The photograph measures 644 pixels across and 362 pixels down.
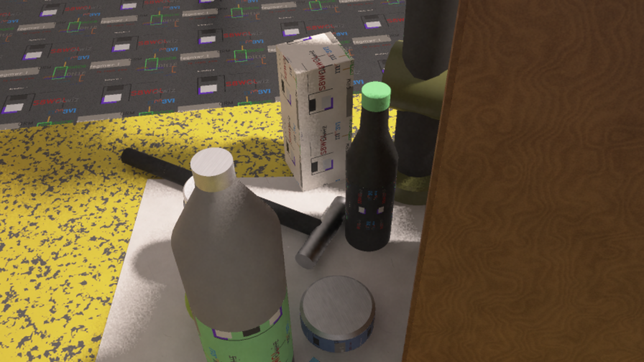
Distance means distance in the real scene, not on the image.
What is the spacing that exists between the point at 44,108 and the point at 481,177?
2.034 m

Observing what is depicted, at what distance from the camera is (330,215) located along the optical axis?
0.755m

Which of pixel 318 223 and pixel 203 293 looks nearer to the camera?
pixel 203 293

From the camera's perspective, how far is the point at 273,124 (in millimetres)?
934

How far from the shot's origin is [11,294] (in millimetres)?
711

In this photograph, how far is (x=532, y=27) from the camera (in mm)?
257

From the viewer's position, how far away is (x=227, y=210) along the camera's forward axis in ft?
1.390

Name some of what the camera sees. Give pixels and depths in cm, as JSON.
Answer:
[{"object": "can", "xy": [337, 314], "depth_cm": 64.1}, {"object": "box", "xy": [315, 108], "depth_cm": 72.9}, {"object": "hammer", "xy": [286, 215], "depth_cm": 76.1}, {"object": "bottle", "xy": [233, 266], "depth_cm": 43.6}]

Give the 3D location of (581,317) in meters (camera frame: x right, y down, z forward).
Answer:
(0.173, 0.091, 0.389)

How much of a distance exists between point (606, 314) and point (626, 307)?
0.044 ft

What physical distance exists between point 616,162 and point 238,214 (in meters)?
0.251

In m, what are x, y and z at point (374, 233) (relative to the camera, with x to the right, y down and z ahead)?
(0.065, 0.065, 0.722)

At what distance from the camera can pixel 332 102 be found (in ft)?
2.408

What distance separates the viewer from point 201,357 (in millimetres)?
645

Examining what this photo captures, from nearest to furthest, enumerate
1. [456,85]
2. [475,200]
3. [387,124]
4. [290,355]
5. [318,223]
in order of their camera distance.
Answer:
[456,85] → [475,200] → [290,355] → [387,124] → [318,223]

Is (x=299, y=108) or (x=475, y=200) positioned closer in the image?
(x=475, y=200)

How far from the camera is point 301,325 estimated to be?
2.158 feet

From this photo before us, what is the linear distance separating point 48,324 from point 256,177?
330mm
